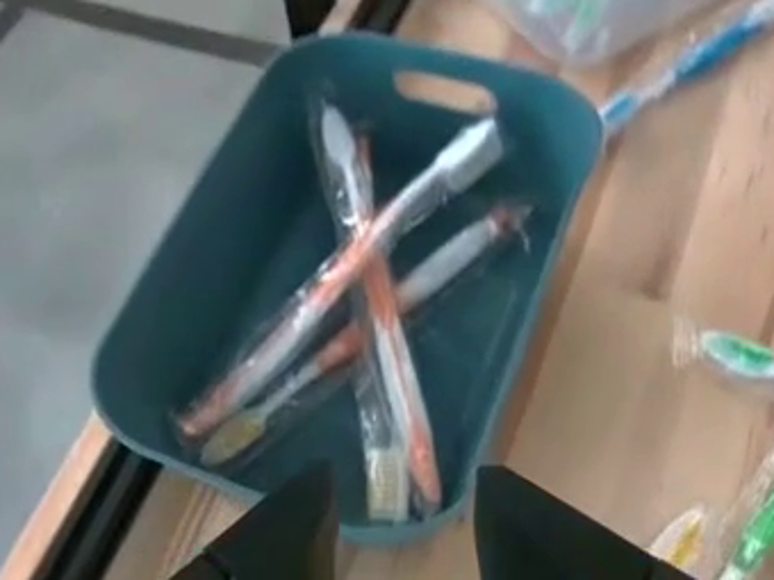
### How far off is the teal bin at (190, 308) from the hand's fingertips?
21.3 centimetres in a straight line.

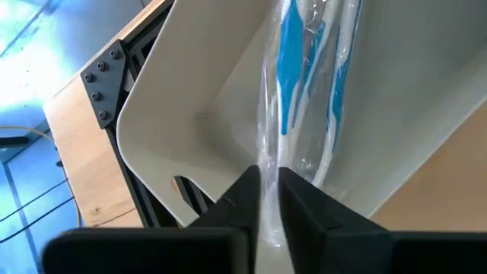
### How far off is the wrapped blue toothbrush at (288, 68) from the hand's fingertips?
6.7 centimetres in a straight line.

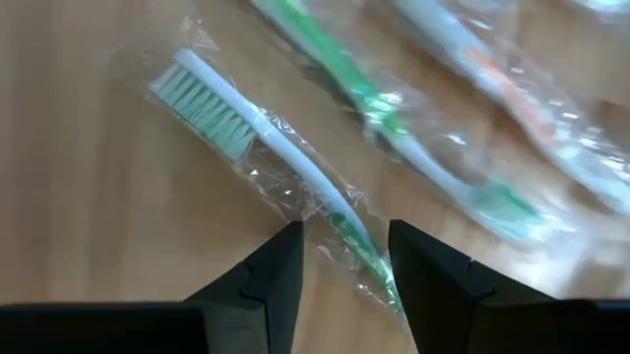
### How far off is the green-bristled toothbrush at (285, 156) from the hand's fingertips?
3.4 centimetres in a straight line.

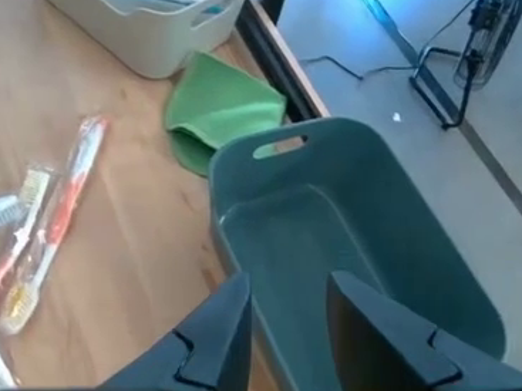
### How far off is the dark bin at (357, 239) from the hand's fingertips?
28.8 centimetres in a straight line.

